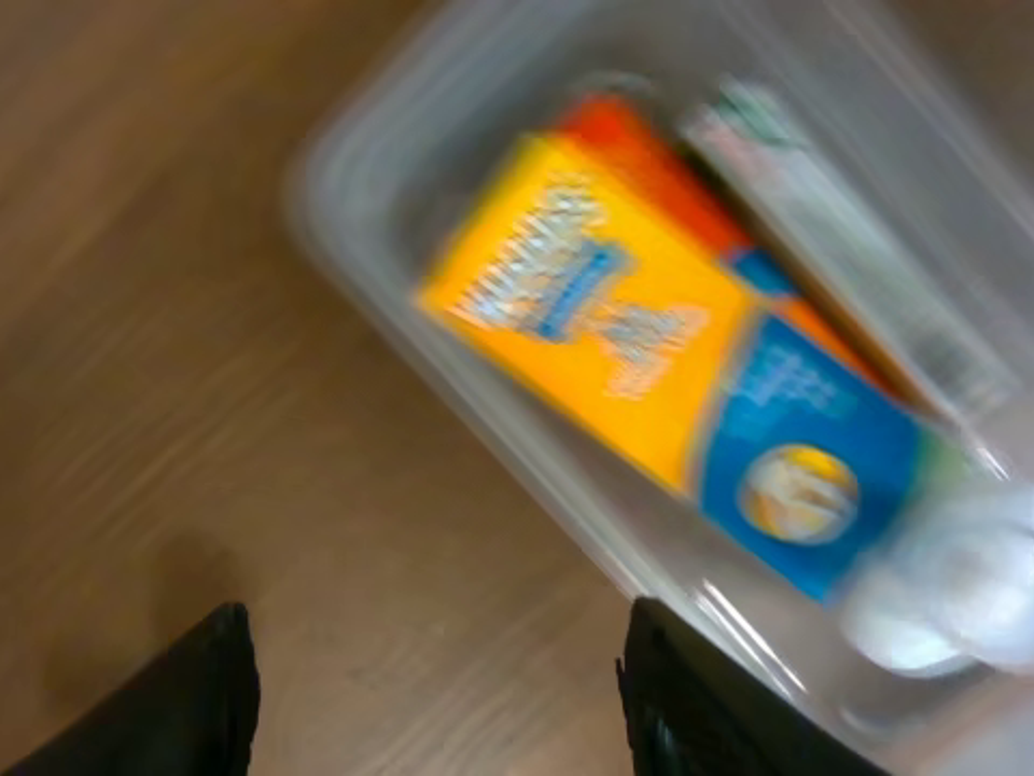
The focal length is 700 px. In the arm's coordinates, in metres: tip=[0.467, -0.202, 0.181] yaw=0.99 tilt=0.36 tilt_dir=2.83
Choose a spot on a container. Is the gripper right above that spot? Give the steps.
Container: at (498, 61)
Where the gripper would land: (490, 424)
Gap right in the image ≈ 0.002 m
Gap up in the image ≈ 0.139 m
Image right, in the arm's axes = (cos(yaw), sin(yaw)) = (cos(0.99), sin(0.99)) = (0.549, 0.836)
Image up, in the arm's axes = (-sin(yaw), cos(yaw)) = (-0.836, 0.549)
Move = gap right × image right + gap up × image up = 0.002 × (0.549, 0.836) + 0.139 × (-0.836, 0.549) = (-0.115, 0.078) m
Goal = tip + move = (0.467, -0.202) + (-0.115, 0.078) = (0.352, -0.124) m
Distance to move = √((-0.115)² + 0.078²) = 0.139 m
Lined up (within 0.02 m)? 0.139 ≥ 0.02, so no
